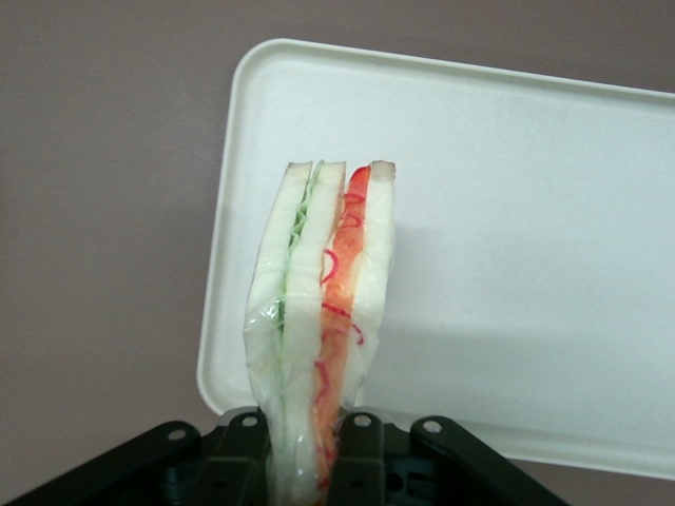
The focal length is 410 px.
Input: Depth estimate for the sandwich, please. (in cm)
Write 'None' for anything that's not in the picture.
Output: 12.6 centimetres
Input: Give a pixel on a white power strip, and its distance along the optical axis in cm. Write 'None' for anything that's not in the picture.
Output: None
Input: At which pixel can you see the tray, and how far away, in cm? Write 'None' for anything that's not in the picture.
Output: <506, 242>, 28.9 centimetres
